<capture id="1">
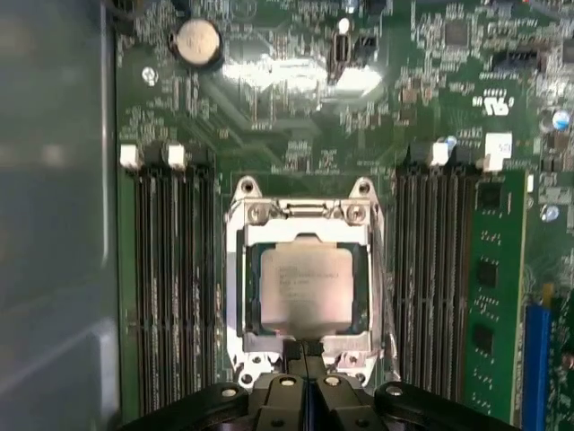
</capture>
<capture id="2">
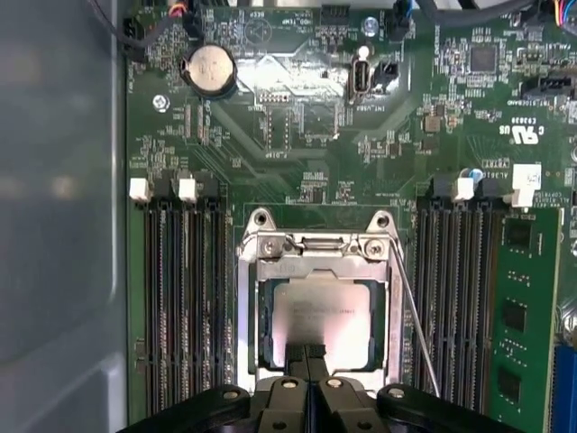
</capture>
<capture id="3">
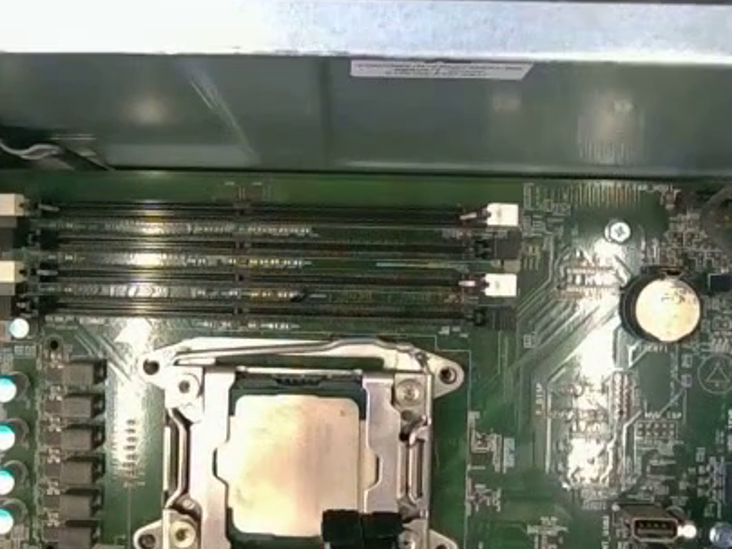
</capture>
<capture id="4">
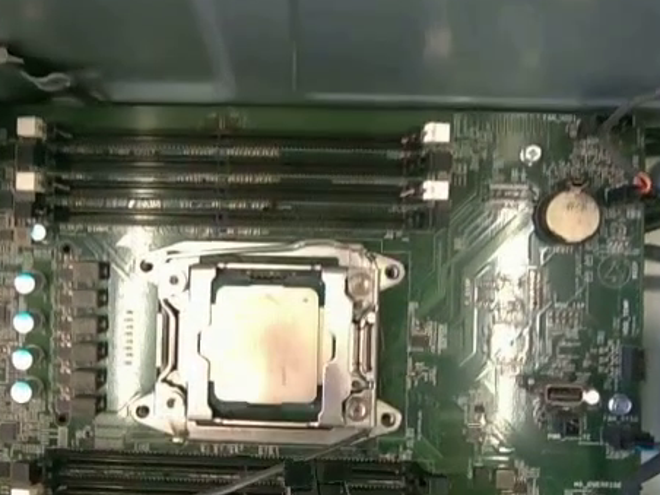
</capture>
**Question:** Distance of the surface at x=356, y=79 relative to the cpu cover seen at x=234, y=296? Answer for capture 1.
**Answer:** Around 12 cm

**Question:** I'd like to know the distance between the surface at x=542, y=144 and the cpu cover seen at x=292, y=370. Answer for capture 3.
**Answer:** Around 10 cm

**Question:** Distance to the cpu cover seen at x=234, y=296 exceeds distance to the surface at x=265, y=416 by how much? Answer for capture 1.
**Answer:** Around 8 cm

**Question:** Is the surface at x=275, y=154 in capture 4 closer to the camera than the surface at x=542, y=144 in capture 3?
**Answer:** No

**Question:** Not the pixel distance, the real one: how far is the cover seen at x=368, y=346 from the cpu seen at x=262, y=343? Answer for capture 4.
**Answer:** Around 4 cm

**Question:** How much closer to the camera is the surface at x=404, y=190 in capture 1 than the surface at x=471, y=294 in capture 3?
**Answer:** 6 cm

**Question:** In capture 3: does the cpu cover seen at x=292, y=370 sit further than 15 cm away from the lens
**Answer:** Yes

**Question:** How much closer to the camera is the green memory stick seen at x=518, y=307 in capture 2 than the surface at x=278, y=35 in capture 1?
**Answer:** 2 cm

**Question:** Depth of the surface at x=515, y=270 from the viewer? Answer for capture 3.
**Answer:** Around 22 cm

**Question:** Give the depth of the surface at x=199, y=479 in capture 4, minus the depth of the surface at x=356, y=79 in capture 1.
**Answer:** 4 cm

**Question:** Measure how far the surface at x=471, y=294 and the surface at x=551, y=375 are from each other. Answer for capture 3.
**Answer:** Around 4 cm

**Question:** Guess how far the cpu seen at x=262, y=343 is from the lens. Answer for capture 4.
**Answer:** Around 21 cm

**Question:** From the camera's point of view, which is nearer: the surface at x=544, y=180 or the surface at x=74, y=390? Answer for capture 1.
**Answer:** The surface at x=74, y=390

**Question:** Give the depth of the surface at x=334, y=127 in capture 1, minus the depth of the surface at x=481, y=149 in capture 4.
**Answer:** -6 cm

